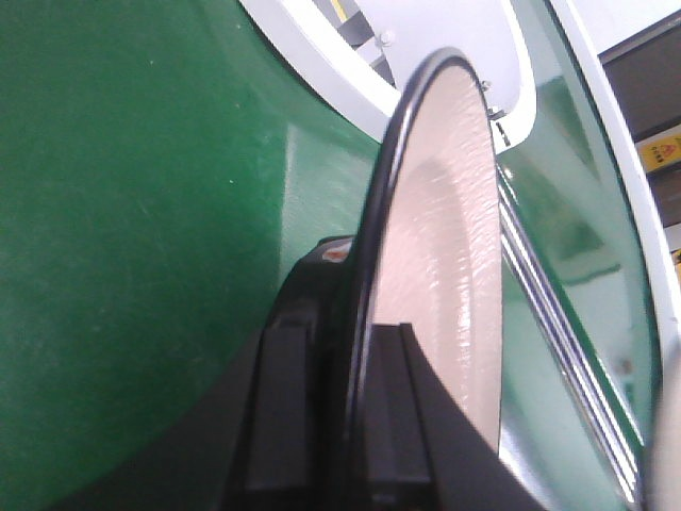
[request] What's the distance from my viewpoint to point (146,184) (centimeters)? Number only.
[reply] 29.1
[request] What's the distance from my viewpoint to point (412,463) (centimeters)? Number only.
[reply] 7.6
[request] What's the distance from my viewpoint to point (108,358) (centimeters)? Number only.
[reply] 24.8
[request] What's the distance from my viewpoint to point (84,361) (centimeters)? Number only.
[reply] 23.9
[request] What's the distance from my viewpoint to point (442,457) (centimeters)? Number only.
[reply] 7.6
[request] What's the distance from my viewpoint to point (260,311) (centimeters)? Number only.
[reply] 32.0
